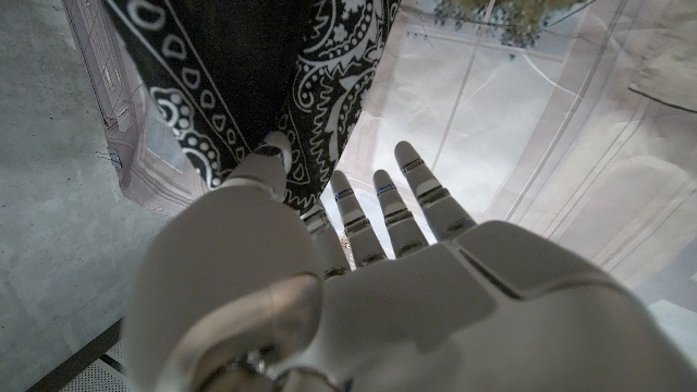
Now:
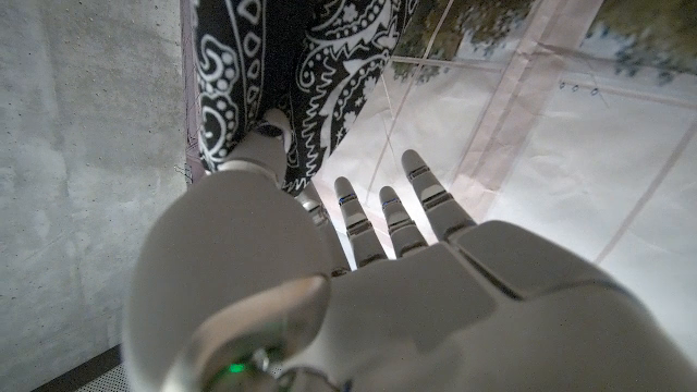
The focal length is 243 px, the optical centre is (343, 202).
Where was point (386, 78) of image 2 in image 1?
hidden
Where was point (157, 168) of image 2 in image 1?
[73, 158]
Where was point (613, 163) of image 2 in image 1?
[439, 85]
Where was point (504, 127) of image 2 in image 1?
[379, 68]
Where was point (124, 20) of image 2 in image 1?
out of view
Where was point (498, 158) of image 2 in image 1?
[378, 92]
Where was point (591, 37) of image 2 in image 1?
out of view
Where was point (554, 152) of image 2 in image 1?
[409, 82]
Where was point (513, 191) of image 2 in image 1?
[390, 114]
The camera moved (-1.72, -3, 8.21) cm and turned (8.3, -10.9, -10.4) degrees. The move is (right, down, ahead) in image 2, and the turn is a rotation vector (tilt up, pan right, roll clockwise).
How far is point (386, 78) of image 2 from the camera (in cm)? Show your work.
In image 1: hidden, so can't triangulate
Depth ~ 28.0 cm
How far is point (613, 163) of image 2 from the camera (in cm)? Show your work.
In image 1: (439, 85)
Lens distortion: small, but non-square pixels can throw off triangulation
Depth ~ 16.9 cm
